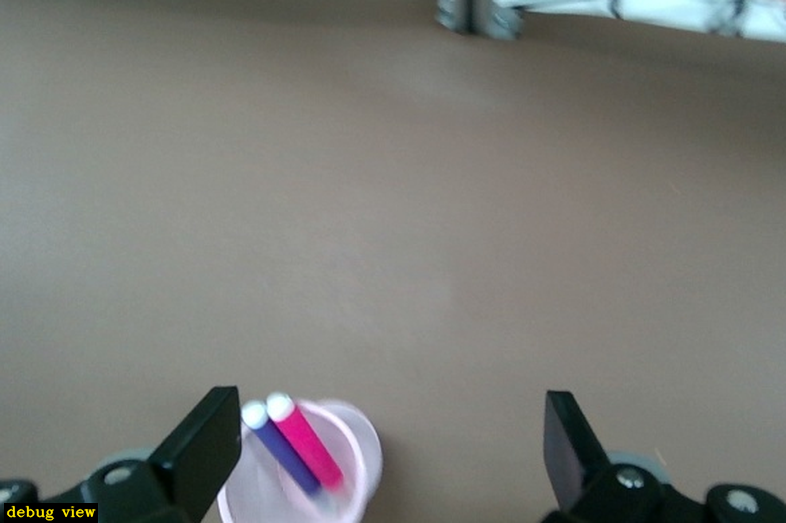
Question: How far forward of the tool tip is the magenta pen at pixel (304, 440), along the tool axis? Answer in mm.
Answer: 134

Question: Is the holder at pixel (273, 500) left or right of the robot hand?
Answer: left

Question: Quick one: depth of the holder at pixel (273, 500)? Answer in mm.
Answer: 317

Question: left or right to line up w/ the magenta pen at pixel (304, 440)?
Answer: left

